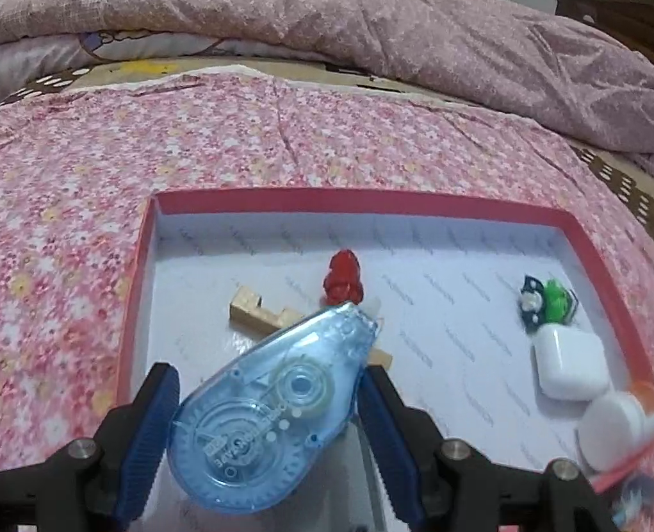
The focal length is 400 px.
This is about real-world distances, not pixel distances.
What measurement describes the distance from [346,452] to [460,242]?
0.154m

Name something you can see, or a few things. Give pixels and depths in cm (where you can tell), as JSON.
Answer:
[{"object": "transparent blue teardrop-shaped correction-tape dispenser", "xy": [265, 414]}, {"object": "grey metal block", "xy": [332, 513], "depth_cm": 12.9}]

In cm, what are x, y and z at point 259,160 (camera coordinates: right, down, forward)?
(-4.9, -8.0, 28.6)

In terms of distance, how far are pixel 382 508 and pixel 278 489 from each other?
0.217 feet

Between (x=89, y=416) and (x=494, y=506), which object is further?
(x=89, y=416)

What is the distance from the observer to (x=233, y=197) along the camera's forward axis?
0.625 feet

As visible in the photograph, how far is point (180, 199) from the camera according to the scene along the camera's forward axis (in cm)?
18.3

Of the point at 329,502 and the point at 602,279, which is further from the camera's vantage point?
the point at 602,279

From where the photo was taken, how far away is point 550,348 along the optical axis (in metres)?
0.186

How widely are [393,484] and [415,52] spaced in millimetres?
664

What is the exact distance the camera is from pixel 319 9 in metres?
0.545

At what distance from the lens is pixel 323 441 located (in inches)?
4.04

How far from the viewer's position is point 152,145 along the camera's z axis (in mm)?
287

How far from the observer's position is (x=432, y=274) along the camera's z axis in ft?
0.728

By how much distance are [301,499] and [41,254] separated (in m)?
0.184

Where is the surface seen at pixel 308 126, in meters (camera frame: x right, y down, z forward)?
(-0.015, -0.129, 0.349)

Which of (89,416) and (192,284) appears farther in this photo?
(192,284)

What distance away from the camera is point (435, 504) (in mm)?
68
